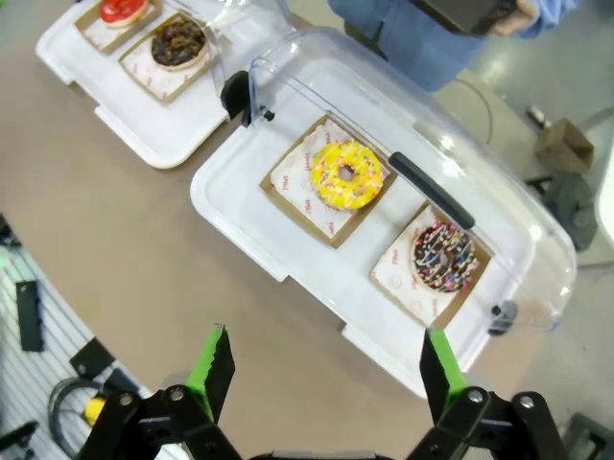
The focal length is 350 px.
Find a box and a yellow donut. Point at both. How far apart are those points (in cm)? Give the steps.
Box: at (278, 198), depth ≈ 45.5 cm
Yellow donut: at (352, 194), depth ≈ 43.4 cm
Gap in the image plane ≈ 9.5 cm
Depth gap = 45.5 - 43.4 = 2.1 cm
Straight-line distance = √(gap in the image plane² + depth gap²) = √(9.5² + 2.1²) = 9.7 cm
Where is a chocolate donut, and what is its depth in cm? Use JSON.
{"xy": [444, 261], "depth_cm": 43.5}
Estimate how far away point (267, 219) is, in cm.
45.3
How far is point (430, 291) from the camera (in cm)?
45.5
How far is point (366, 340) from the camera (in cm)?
42.6
